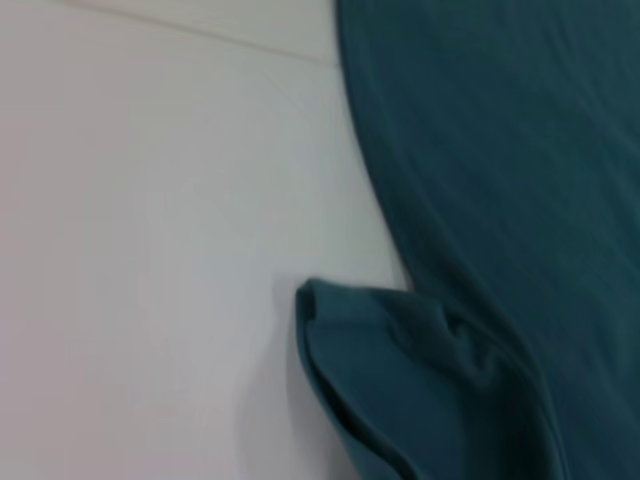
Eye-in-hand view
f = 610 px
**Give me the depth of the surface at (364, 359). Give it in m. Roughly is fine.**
0.24 m.

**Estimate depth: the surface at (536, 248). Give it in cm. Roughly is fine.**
31 cm.

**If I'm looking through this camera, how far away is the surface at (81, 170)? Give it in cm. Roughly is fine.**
25 cm.

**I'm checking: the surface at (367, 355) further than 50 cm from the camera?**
Nope.

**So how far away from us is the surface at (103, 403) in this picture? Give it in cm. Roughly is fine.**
20 cm.

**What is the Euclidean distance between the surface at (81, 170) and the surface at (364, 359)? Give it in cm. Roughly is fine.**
14 cm.

